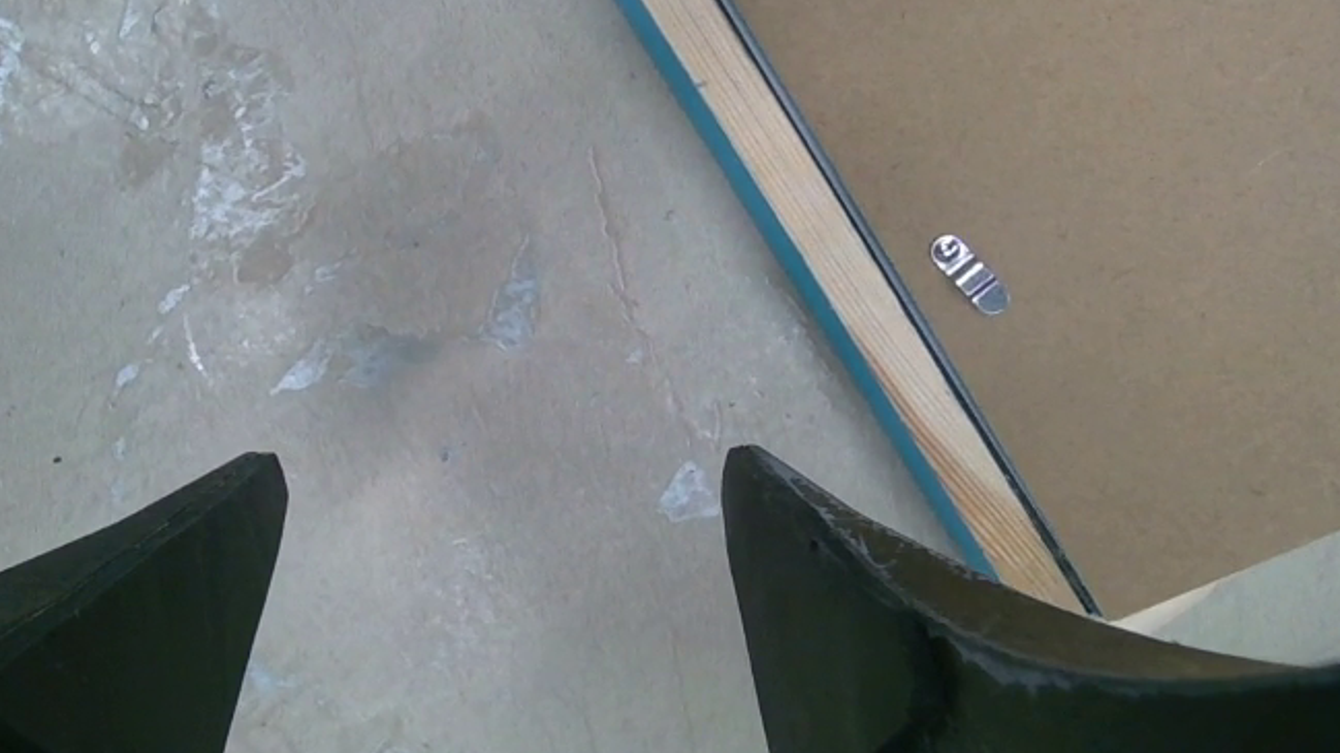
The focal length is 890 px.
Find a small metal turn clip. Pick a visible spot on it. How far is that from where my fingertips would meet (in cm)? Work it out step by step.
Where the fingertips would meet: at (503, 468), depth ≈ 14.8 cm
Small metal turn clip: at (967, 273), depth ≈ 21.4 cm
Forward = object depth − fingertip depth = 21.4 − 14.8 = 6.6 cm
Right of the fingertips ≈ 10.9 cm
Down from the fingertips ≈ -3.6 cm
Total distance = √(forward² + right² + down²) = √(6.6² + 10.9² + (-3.6)²) = 13.2 cm
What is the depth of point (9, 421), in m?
0.216
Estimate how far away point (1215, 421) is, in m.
0.235
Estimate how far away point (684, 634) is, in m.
0.247
